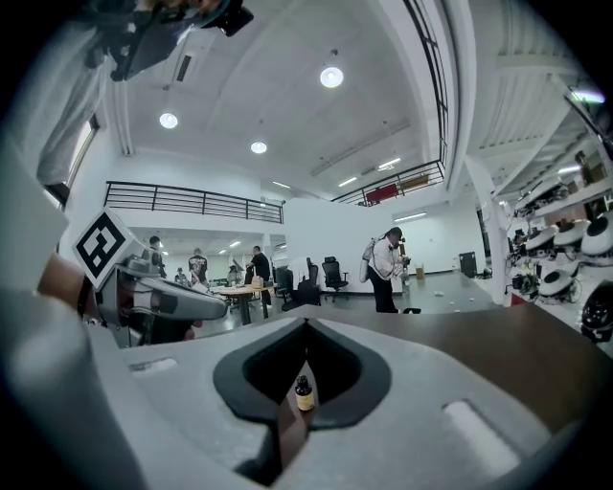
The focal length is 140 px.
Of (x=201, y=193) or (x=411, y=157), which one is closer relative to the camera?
(x=201, y=193)

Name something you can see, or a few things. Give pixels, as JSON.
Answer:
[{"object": "amber bottle", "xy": [303, 392]}]

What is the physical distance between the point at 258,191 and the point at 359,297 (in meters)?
5.245

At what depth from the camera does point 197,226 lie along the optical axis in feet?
11.497

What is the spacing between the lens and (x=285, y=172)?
6380 millimetres

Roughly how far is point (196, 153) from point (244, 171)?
187.9 cm

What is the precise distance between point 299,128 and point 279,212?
341.4 centimetres

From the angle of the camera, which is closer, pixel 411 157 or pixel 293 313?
pixel 293 313

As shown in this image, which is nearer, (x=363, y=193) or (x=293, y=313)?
(x=293, y=313)

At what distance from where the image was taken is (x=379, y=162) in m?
6.498

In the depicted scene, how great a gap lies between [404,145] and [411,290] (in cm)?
650.9

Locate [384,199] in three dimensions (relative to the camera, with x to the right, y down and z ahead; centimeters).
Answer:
(277.6, -182.1, 479.9)

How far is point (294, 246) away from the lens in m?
5.114

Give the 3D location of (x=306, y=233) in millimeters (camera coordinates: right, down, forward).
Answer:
(-86, -507, 4801)

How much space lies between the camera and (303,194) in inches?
301.72

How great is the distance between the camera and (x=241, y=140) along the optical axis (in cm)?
448.7

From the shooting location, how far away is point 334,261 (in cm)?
398.5

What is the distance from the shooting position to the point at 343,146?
18.155 ft
